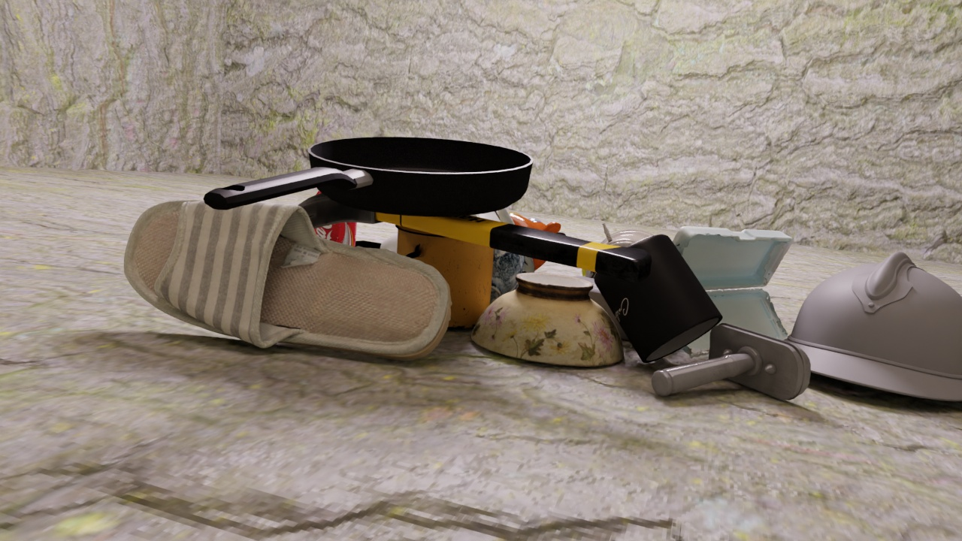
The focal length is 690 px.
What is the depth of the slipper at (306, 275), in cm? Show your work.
Edges: (124, 265), (449, 290)
True size across the view ≈ 25.9 cm
Apparent size = √((449 - 124)² + (290 - 265)²) = 326 px
Distance = focal length × true size / apparent size = 690 × 25.9 / 326 = 54.8 cm
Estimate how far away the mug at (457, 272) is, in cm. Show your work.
Edges: (448, 238), (449, 326)
True size across the view ≈ 8.8 cm
Apparent size = √((449 - 448)² + (326 - 238)²) = 88 px
Distance = focal length × true size / apparent size = 690 × 8.8 / 88 = 69.0 cm
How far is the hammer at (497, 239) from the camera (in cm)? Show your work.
Edges: (301, 203), (651, 266)
True size across the view ≈ 30.2 cm
Apparent size = √((651 - 301)² + (266 - 203)²) = 356 px
Distance = focal length × true size / apparent size = 690 × 30.2 / 356 = 58.5 cm
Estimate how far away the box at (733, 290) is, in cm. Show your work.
Edges: (673, 241), (792, 241)
True size across the view ≈ 12.2 cm
Apparent size = 792 - 673 = 119 px
Distance = focal length × true size / apparent size = 690 × 12.2 / 119 = 70.7 cm
